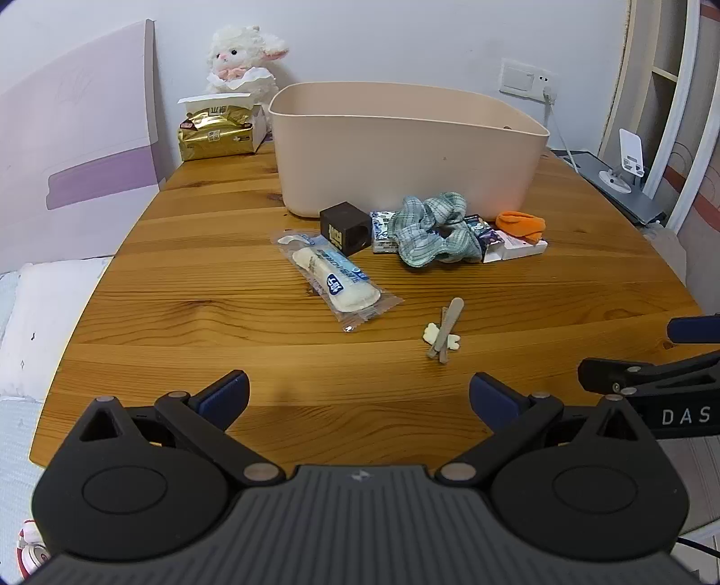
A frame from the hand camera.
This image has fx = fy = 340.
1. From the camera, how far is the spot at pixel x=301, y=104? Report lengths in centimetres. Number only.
39.9
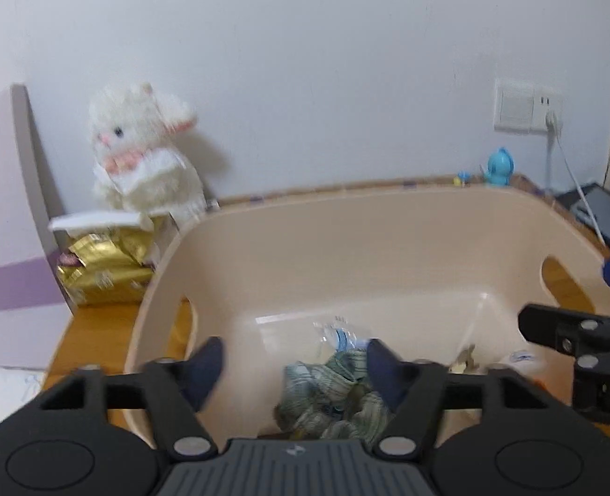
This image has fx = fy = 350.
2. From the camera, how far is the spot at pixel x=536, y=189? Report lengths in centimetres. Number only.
52.1
